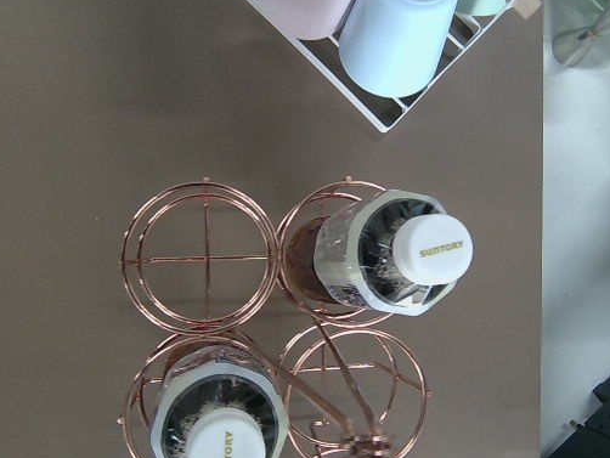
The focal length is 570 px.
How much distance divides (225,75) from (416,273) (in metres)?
0.297

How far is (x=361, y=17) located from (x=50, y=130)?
0.890ft

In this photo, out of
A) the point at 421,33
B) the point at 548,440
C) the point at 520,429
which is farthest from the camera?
the point at 548,440

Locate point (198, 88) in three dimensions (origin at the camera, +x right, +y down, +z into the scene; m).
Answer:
(-0.090, -0.120, 0.490)

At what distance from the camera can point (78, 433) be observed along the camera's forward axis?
464 mm

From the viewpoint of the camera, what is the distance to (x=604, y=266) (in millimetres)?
624

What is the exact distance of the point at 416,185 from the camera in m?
0.506

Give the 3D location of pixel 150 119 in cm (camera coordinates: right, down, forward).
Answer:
(-13.0, -9.2, 48.4)

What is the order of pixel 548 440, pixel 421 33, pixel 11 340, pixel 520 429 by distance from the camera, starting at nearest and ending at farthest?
pixel 421 33 < pixel 11 340 < pixel 520 429 < pixel 548 440

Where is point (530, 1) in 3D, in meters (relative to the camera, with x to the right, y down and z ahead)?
(0.137, -0.139, 0.341)

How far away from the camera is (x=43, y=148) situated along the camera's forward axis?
0.473m

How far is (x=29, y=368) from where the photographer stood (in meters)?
0.462

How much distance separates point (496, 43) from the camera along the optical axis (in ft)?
1.706

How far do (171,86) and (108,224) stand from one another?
0.127 meters

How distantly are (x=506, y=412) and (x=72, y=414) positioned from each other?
374mm

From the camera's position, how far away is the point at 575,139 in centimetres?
62.6

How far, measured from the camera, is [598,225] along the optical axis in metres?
0.625

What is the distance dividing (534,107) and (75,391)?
0.472m

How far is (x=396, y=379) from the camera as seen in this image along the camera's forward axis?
0.494 metres

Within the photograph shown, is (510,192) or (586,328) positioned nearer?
(510,192)

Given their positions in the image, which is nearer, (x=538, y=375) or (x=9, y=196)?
(x=9, y=196)

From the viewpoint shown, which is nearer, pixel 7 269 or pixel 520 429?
pixel 7 269

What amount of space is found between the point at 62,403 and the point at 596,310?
54.8cm
